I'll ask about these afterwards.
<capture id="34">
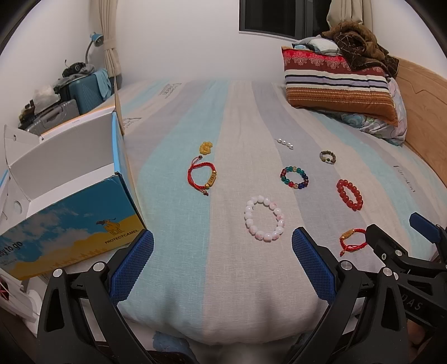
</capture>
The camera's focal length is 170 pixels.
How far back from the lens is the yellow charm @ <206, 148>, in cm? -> 38.8
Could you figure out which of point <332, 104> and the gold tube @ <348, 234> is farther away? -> point <332, 104>
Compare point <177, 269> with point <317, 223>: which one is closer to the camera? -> point <177, 269>
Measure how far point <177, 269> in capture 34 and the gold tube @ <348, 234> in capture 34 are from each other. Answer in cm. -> 26.6
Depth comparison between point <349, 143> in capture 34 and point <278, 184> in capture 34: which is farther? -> point <349, 143> in capture 34
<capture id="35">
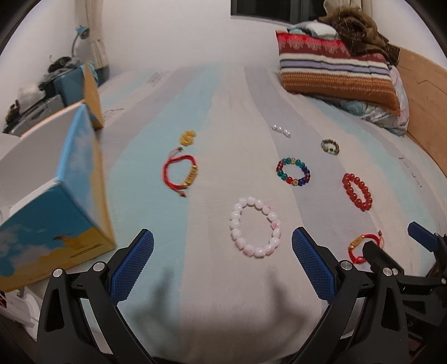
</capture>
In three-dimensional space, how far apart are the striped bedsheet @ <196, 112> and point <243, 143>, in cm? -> 20.9
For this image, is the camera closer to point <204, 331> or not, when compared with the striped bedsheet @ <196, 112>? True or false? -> true
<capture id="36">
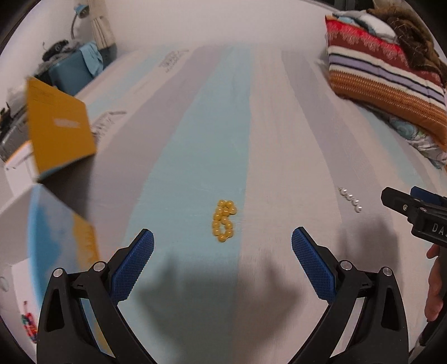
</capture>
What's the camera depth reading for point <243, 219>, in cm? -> 20.8
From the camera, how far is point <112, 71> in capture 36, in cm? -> 62.2
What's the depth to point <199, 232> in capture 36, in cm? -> 19.8
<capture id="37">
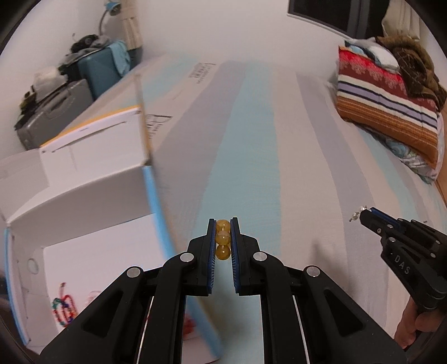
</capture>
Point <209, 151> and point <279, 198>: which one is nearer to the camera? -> point <279, 198>
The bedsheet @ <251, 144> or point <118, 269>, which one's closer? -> point <118, 269>
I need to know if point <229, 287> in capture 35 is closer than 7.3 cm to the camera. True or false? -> false
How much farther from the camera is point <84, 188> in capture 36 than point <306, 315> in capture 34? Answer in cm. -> 9.0
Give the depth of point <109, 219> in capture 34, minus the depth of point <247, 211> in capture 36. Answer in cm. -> -4.7
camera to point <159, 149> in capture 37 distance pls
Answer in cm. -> 39.7
